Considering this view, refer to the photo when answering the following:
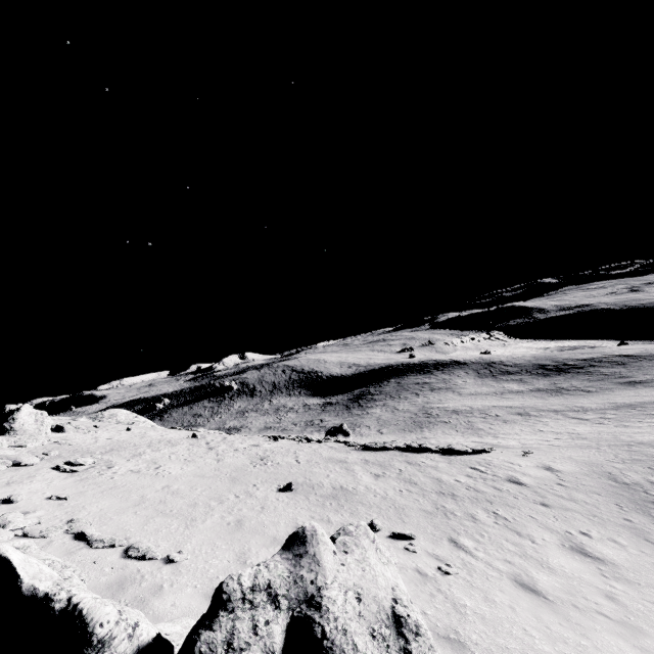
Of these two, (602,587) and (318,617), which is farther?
(602,587)

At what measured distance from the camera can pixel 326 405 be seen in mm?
79500

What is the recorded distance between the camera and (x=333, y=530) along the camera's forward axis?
35.3ft

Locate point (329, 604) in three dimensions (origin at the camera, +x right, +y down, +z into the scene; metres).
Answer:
(0.03, 3.43, 4.05)

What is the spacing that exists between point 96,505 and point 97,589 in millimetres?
5610

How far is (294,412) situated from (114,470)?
211 feet

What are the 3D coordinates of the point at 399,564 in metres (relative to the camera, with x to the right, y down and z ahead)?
(1.97, 6.51, 8.95)

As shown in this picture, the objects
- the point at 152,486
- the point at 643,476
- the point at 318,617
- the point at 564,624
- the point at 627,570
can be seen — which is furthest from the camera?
the point at 643,476

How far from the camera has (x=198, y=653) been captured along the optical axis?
3.47m

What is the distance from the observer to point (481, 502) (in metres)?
13.4

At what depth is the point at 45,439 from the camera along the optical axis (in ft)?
69.2

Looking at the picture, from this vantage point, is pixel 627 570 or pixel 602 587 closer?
pixel 602 587

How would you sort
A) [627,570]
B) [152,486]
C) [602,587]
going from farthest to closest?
1. [152,486]
2. [627,570]
3. [602,587]

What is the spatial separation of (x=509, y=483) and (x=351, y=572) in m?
13.8

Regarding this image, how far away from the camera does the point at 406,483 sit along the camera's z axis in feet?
50.5

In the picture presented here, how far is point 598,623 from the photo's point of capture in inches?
279

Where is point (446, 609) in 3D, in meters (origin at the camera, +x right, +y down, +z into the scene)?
(2.64, 6.25, 7.24)

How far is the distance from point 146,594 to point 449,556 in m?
7.91

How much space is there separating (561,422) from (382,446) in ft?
74.1

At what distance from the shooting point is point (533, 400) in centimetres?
4866

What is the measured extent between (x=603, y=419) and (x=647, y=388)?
65.9 feet

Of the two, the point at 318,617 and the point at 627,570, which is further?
the point at 627,570

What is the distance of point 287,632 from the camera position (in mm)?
3869
